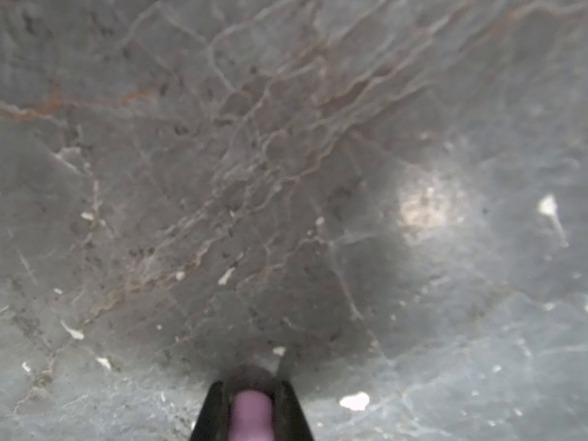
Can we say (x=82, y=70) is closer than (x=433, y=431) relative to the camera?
Yes

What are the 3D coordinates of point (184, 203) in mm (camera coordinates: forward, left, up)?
(70, 25, 4)

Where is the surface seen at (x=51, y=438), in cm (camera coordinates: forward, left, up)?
(11.6, 9.4, -7.9)

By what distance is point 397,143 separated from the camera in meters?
0.06

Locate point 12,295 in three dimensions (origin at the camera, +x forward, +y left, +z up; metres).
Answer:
(0.084, 0.081, -0.020)

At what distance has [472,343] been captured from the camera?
0.281ft

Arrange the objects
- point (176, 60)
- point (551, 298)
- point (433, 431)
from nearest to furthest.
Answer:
point (176, 60) < point (551, 298) < point (433, 431)

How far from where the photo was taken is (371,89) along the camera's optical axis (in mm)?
59

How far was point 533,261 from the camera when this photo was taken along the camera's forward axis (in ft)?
0.24

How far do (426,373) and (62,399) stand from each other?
117 mm

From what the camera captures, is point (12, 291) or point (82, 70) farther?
point (12, 291)

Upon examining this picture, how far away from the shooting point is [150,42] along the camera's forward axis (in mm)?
56

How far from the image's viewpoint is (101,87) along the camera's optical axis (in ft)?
0.19

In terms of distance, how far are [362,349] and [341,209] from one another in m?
0.04

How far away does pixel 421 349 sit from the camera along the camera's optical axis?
0.09 metres

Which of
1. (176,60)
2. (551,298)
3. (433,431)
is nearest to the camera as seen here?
(176,60)

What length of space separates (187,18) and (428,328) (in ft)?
0.27

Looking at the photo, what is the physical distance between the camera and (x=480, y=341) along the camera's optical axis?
3.35 inches

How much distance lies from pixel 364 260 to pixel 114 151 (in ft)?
0.19

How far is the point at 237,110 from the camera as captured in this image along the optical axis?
0.06 m

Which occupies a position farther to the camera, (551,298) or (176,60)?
(551,298)

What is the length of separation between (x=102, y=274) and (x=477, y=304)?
0.299 ft
